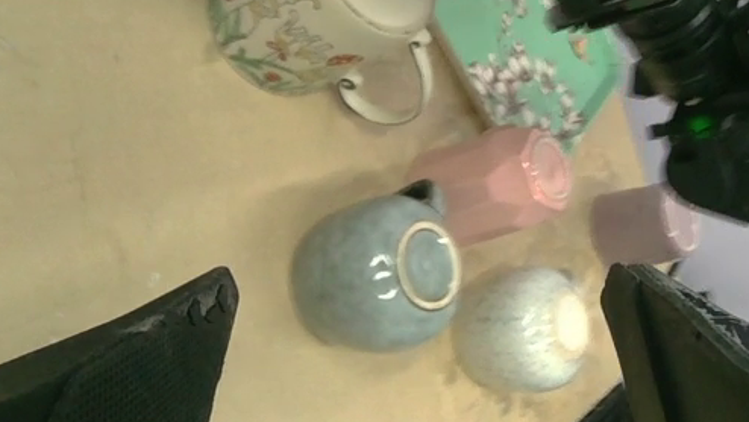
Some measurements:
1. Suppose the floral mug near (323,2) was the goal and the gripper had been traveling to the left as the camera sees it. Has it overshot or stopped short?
stopped short
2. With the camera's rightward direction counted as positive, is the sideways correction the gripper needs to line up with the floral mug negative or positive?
negative
